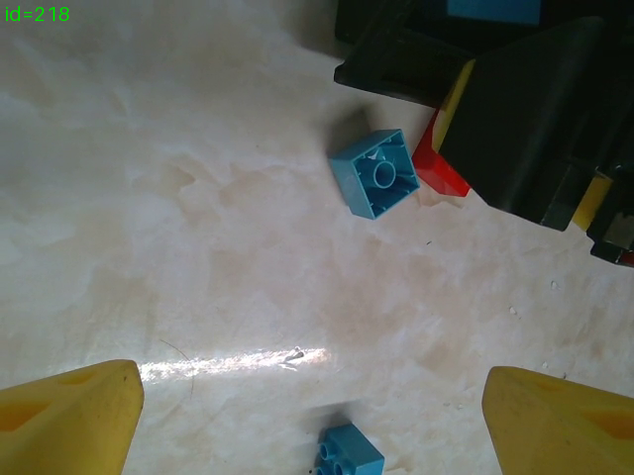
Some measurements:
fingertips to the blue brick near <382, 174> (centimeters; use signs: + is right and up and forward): (3.3, 1.8, 11.5)
